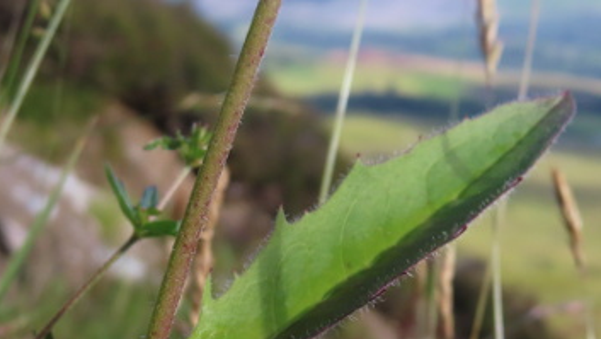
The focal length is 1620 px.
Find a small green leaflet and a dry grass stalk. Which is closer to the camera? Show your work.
Small green leaflet: pixel (351, 251), depth ~ 19.5 cm
Dry grass stalk: pixel (206, 251), depth ~ 28.3 cm
Comparison: 19.5 < 28.3
Closer to the camera: small green leaflet
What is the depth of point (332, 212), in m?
0.197
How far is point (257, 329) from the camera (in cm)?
19.5
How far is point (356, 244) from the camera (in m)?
0.195
